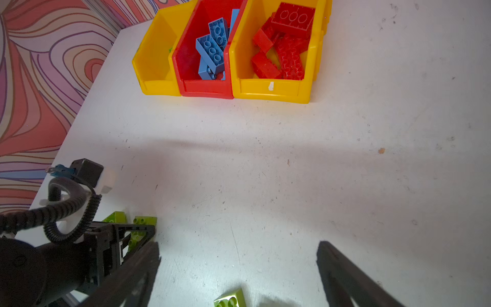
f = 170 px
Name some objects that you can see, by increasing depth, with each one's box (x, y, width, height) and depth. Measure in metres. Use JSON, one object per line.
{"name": "red toy brick", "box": [271, 3, 44, 36], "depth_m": 0.268}
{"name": "red toy brick", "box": [253, 13, 27, 40], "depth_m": 0.270}
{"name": "yellow plastic bin", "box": [229, 0, 103, 104], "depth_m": 0.270}
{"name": "red toy brick", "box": [275, 40, 30, 40], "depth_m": 0.273}
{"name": "red toy brick", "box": [251, 52, 31, 27], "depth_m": 0.278}
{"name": "red toy brick", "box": [277, 34, 33, 20], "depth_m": 0.285}
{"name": "blue toy brick", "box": [196, 34, 29, 41], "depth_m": 0.318}
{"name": "red plastic bin", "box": [172, 0, 75, 99], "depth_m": 0.329}
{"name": "blue toy brick", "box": [198, 57, 18, 23], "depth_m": 0.333}
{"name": "blue toy brick", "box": [209, 18, 20, 33], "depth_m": 0.345}
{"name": "yellow plastic bin", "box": [132, 0, 65, 96], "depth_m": 0.399}

